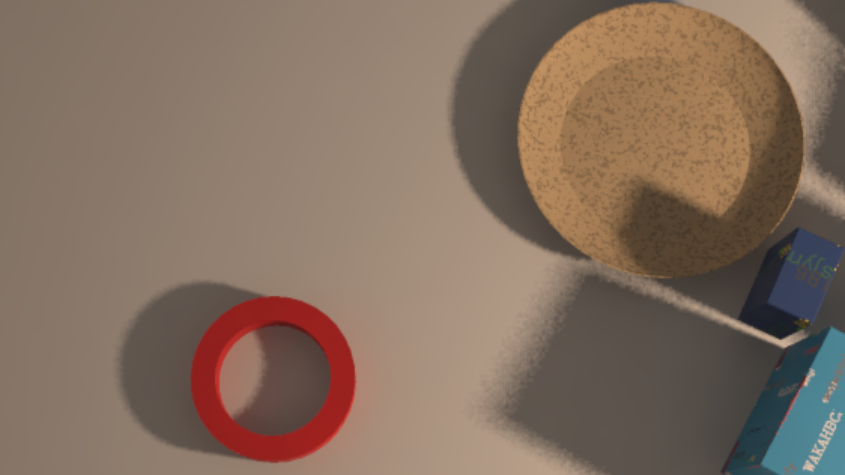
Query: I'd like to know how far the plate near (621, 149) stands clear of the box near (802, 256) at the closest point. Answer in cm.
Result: 0.7
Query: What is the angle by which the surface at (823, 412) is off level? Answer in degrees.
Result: 0
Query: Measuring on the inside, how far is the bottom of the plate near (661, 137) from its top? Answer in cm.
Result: 2.2
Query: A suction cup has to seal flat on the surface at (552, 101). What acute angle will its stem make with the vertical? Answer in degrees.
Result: 29
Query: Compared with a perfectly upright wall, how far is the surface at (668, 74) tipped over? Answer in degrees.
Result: 90
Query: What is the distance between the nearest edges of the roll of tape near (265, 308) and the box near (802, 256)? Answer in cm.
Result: 26.0
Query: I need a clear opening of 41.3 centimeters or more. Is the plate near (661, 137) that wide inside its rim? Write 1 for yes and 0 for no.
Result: 0
